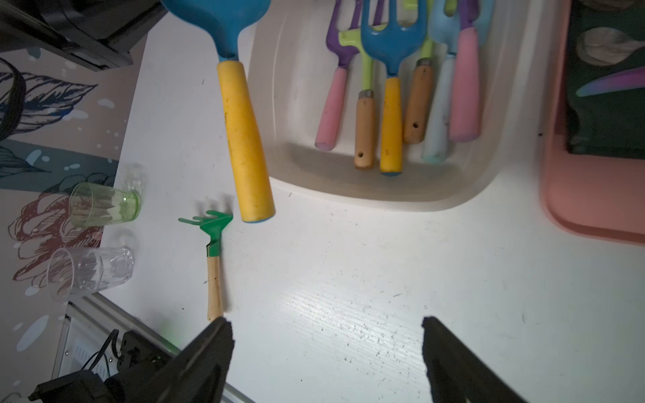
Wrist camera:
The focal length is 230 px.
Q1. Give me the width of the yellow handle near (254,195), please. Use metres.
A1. 0.020

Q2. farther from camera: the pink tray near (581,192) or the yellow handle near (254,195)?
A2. pink tray

